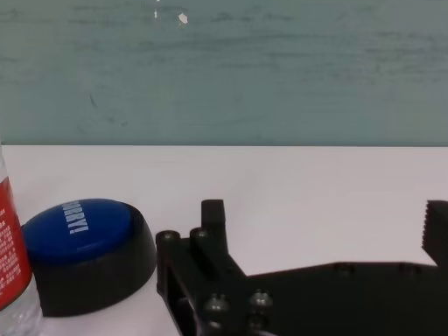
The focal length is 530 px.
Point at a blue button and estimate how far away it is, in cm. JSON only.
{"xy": [84, 236], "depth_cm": 29.1}
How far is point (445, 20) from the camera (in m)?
0.427
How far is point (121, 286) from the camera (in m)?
0.295
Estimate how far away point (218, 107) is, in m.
0.504
